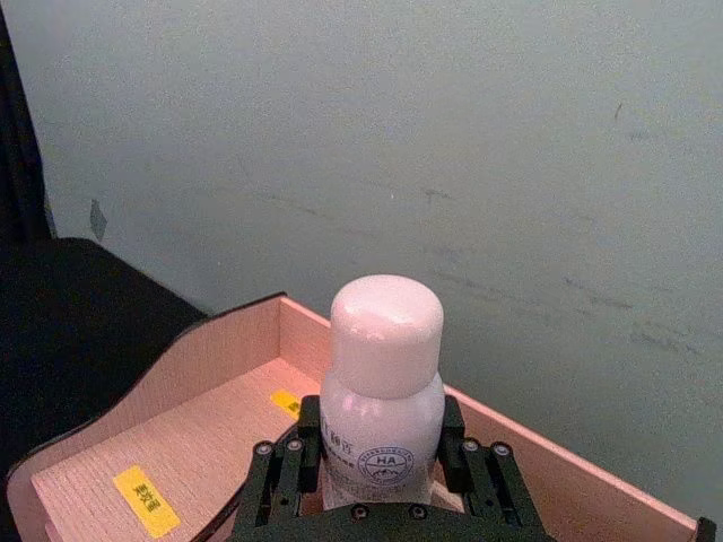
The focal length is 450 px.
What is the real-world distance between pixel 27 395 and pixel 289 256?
0.277 metres

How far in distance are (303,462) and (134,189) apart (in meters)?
0.592

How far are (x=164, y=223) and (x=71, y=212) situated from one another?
34.1 cm

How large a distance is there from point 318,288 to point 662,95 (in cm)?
30.5

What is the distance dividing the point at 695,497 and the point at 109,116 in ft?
2.410

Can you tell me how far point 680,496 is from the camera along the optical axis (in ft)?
0.897

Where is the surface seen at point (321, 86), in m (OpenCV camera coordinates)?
(-0.030, -0.151, 0.361)

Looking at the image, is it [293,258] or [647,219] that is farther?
[293,258]

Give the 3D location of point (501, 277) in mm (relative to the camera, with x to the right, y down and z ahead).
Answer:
(99, 4, 309)

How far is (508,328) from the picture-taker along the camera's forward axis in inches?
12.44

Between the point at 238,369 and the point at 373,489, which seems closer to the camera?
the point at 373,489

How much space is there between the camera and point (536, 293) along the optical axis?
296mm

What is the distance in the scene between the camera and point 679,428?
0.263m

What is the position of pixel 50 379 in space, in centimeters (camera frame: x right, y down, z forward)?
(-30.6, 10.8, 43.8)

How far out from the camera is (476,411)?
0.785ft

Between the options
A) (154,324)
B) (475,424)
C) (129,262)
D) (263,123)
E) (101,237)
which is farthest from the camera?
(101,237)

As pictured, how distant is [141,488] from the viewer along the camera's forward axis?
0.238m

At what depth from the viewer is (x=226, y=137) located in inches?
18.06

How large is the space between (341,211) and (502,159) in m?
0.148

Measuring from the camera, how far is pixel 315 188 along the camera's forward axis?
15.65 inches

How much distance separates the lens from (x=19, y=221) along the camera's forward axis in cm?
82.8

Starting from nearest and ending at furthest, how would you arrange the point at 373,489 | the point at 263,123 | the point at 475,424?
the point at 373,489 → the point at 475,424 → the point at 263,123
